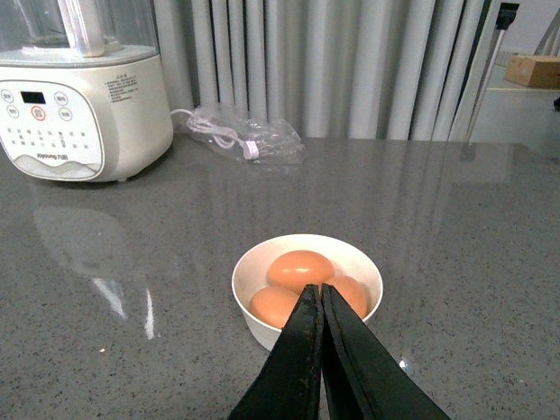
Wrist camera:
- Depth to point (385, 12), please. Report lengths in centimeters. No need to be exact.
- The camera sees point (385, 12) at a depth of 61 cm.
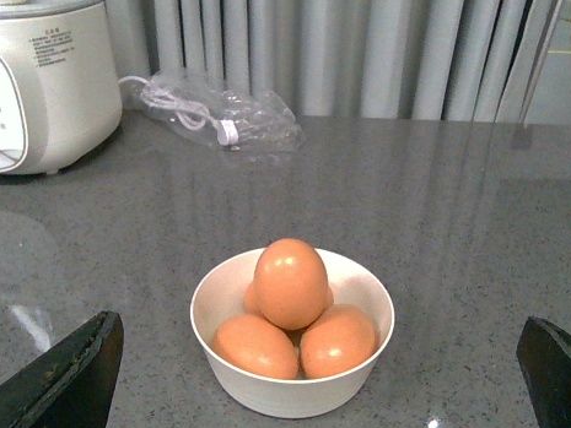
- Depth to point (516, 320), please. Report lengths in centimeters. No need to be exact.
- The camera sees point (516, 320) at a depth of 36 cm.
